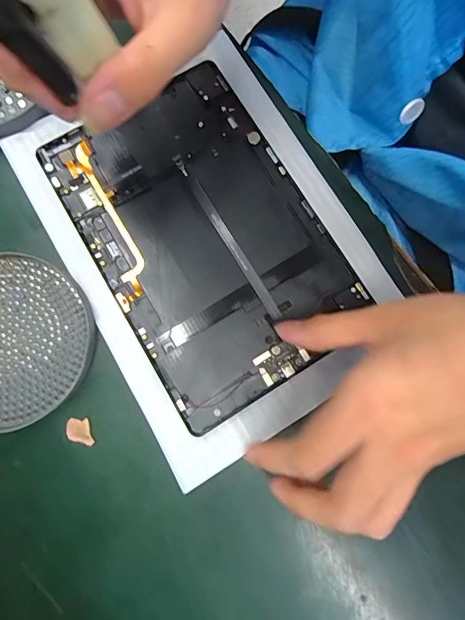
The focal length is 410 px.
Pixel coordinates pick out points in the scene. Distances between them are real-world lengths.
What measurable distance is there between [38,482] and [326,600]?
0.198 meters

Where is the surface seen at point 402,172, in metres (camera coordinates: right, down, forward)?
(0.129, -0.105, 0.309)

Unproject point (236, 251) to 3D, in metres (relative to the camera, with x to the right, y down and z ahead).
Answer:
(0.002, -0.044, 0.302)

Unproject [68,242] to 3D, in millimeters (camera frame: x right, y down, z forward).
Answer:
(-119, -49, 290)

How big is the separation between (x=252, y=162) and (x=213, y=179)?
0.032 m

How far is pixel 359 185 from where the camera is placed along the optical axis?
393 mm

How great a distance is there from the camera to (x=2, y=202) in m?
0.294

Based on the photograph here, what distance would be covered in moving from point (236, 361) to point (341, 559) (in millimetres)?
139

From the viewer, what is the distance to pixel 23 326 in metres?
0.281

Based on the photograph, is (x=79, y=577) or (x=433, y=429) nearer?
(x=433, y=429)

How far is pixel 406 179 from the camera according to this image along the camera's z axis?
1.022ft

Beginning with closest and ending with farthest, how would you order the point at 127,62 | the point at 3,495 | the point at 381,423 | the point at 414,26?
the point at 127,62, the point at 381,423, the point at 414,26, the point at 3,495

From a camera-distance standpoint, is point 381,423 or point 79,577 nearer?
point 381,423

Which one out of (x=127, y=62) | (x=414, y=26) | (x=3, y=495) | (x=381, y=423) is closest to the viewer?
(x=127, y=62)

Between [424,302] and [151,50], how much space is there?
18.6cm

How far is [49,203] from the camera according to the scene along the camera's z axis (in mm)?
291

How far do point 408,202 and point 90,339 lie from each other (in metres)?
0.276

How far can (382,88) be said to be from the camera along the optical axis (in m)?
0.289

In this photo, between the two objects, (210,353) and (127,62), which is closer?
(127,62)

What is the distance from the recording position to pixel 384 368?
0.705 ft

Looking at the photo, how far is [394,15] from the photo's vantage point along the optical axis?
0.776 ft

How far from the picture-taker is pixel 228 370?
0.295 metres

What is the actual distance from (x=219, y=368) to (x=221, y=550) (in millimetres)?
111
